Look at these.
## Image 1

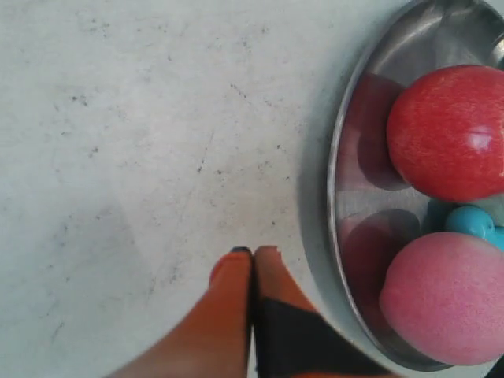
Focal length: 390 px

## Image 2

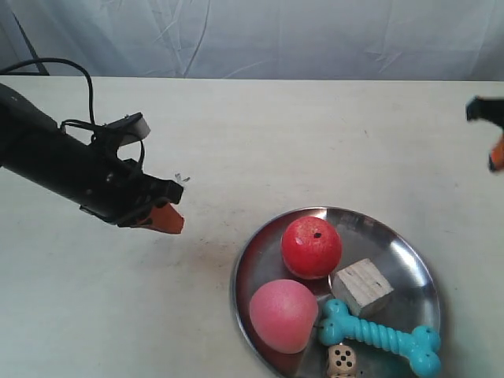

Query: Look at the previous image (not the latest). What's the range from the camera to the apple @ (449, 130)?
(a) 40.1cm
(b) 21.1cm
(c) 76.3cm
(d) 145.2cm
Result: b
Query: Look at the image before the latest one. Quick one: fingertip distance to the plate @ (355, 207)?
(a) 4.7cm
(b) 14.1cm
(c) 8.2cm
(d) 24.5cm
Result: b
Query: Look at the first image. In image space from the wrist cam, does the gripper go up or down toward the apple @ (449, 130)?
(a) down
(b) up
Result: b
